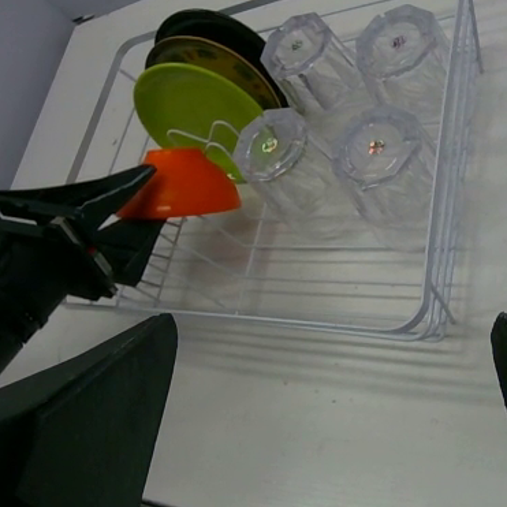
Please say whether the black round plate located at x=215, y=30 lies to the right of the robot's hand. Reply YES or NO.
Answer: NO
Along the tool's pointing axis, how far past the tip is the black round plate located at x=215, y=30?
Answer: ~37.5 cm
